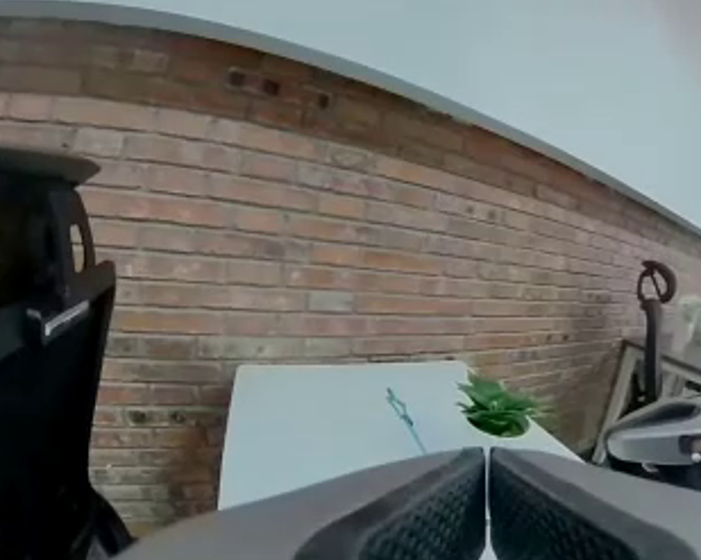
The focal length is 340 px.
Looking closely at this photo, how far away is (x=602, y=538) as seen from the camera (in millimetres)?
47

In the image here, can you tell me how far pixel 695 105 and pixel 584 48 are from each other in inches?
37.98

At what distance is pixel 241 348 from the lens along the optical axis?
85.0cm

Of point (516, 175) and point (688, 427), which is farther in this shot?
point (516, 175)

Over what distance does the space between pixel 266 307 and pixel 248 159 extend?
0.333 meters

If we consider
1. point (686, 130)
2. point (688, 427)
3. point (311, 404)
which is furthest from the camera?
point (686, 130)

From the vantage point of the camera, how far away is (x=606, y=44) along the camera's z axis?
2.563 feet

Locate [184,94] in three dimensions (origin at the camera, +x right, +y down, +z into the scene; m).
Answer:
(-0.375, -0.382, 0.707)

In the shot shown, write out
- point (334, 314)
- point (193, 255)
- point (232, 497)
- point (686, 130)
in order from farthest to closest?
point (686, 130) → point (334, 314) → point (193, 255) → point (232, 497)

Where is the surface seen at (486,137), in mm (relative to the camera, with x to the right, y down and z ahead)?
(371, -423, 892)

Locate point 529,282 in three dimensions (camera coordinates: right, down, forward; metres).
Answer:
(0.601, 0.009, 1.053)

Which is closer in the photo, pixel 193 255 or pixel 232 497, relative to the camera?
pixel 232 497

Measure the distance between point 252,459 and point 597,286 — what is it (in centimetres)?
136.0

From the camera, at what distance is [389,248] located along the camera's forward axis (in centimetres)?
89.4

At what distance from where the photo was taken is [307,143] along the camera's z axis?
79.3cm

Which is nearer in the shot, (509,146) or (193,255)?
(193,255)

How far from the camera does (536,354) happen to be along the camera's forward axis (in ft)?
3.729

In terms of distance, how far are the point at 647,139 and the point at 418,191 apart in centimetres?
98.9

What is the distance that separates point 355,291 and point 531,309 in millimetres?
647

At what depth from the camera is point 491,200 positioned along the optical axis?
943mm

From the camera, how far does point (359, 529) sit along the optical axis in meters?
0.066

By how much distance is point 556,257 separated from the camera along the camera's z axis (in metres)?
1.067

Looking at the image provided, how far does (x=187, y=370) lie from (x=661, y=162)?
1.783 meters
